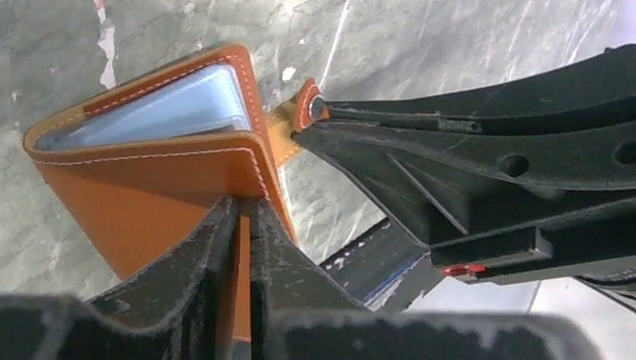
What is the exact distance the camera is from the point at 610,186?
0.567ft

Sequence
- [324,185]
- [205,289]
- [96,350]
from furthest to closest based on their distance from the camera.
[324,185], [205,289], [96,350]

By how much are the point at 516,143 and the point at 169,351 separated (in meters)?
0.164

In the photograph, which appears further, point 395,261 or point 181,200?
point 395,261

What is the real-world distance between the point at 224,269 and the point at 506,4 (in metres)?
0.340

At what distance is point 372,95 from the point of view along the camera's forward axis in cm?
30.0

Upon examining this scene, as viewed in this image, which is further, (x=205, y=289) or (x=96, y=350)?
(x=205, y=289)

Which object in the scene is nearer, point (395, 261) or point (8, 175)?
point (8, 175)

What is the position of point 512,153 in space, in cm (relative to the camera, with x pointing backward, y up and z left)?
(-19.0, 0.9, -6.6)

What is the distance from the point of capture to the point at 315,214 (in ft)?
1.009

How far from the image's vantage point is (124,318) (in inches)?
2.72

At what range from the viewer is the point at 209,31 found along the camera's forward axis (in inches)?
7.67

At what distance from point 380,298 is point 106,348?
388mm

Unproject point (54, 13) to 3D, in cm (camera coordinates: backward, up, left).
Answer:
(-14.9, 4.9, 7.7)

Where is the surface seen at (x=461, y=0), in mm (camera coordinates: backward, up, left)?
(-329, 109, -86)

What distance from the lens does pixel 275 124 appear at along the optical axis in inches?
8.33

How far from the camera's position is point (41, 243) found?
0.180 m

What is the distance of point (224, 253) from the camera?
0.350 ft

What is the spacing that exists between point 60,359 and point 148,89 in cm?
14.4

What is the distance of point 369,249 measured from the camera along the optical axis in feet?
1.243

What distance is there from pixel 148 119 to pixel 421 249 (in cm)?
32.9

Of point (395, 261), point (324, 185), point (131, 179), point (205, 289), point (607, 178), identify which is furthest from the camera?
point (395, 261)

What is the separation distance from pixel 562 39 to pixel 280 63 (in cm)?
37.3
